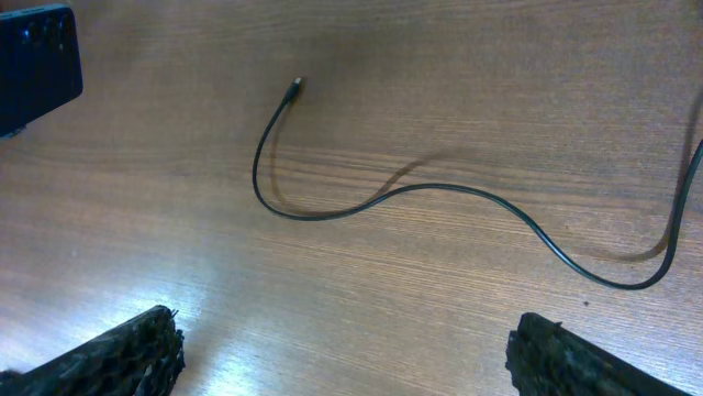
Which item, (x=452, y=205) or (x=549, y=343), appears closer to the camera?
(x=549, y=343)

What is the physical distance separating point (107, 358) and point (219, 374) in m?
0.38

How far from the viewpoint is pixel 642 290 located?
271 mm

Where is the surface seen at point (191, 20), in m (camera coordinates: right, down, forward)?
(-0.206, -0.233, 0.466)

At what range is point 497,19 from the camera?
0.33 metres

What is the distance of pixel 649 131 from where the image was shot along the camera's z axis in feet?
0.91

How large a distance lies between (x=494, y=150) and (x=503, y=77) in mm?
67

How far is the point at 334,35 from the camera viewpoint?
1.272ft

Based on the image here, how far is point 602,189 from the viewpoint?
28.6cm

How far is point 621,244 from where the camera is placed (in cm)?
27.8

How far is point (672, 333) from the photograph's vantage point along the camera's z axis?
0.860ft

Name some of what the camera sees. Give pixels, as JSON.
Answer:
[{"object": "charger cable", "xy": [441, 188]}]

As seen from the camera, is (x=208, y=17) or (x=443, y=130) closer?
(x=443, y=130)

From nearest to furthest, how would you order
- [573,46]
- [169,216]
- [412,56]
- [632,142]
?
[632,142]
[573,46]
[412,56]
[169,216]

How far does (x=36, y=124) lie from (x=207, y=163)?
14.18 inches

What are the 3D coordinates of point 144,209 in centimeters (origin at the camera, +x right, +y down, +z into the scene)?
(-26.6, 1.6, 46.3)

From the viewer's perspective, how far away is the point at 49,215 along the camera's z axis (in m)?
0.53

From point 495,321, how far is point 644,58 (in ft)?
0.81
